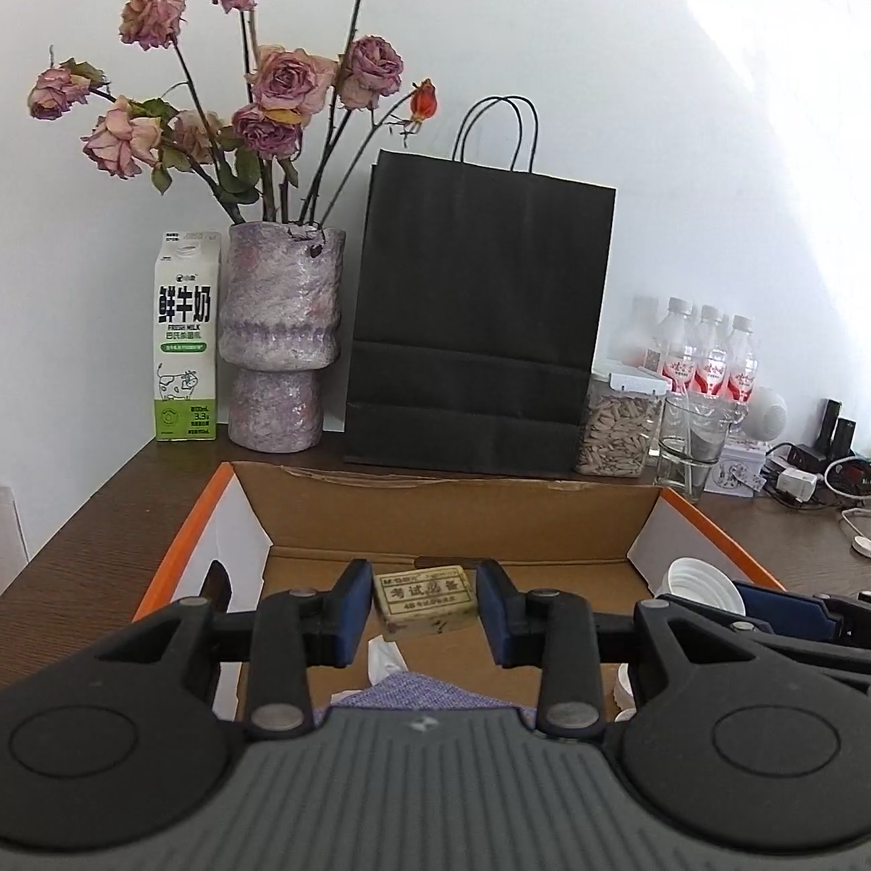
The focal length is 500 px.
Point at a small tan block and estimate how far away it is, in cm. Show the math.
Location: (436, 599)
Edges: (421, 569), (430, 633)
Apparent span = √((430 − 421)² + (633 − 569)²) = 65 px
True span ≈ 2.0 cm
Distance = focal length × true span / apparent span = 500 × 2.0 / 65 = 15.4 cm
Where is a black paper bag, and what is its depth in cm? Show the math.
Location: (484, 268)
Edges: (357, 304), (596, 334)
Apparent span = √((596 − 357)² + (334 − 304)²) = 241 px
True span ≈ 25.1 cm
Distance = focal length × true span / apparent span = 500 × 25.1 / 241 = 52.1 cm
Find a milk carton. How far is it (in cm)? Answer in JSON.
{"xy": [189, 261], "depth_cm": 46.8}
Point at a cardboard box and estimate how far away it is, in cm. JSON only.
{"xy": [279, 529], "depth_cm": 34.3}
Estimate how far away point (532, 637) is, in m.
0.10
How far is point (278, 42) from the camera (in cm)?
45.9
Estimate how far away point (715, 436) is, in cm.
56.8
